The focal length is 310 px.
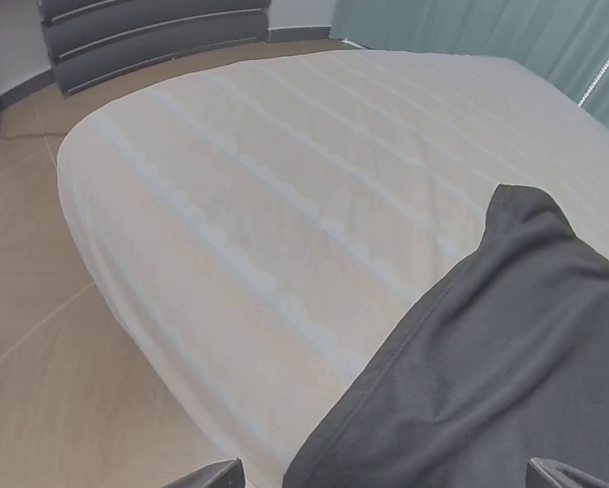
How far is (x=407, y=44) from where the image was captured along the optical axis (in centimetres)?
168.9

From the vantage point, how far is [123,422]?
0.505m

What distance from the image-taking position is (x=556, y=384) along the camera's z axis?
0.172 meters

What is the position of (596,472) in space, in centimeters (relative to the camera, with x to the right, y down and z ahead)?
(21.9, 16.9, 12.2)

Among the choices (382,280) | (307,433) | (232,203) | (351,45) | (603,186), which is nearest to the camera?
(307,433)

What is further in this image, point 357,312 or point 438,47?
point 438,47

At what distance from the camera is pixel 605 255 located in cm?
29.4

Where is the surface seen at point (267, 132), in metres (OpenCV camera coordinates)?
(-0.043, -0.123, 0.348)

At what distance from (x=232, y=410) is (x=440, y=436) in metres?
0.139

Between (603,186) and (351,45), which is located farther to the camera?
(351,45)

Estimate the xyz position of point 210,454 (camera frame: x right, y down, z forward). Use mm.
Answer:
(-192, 367, 482)

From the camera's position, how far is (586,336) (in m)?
0.201

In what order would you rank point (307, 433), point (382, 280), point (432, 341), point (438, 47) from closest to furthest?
point (307, 433) < point (432, 341) < point (382, 280) < point (438, 47)

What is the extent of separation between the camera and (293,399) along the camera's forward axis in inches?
6.97

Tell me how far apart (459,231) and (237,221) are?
203mm

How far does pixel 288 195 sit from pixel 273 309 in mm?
112

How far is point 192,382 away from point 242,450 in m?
0.064

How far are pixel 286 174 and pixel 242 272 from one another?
11.7cm

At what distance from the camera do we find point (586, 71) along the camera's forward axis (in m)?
0.976

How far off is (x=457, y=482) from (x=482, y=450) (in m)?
0.028

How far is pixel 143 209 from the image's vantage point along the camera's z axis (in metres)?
0.270

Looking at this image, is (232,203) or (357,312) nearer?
(357,312)

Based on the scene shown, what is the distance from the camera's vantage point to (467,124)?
0.451 meters
